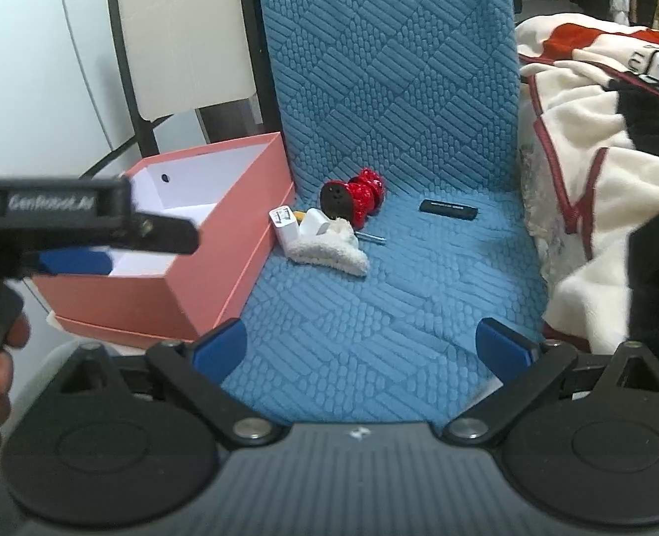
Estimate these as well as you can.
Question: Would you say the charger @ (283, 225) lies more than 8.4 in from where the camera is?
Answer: yes

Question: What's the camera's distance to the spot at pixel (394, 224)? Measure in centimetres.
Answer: 49.9

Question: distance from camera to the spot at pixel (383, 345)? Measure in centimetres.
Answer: 35.3

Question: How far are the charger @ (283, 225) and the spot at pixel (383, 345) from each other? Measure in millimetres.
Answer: 208

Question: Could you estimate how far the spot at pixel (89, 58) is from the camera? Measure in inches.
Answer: 23.0

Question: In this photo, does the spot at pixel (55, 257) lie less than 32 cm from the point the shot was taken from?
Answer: yes

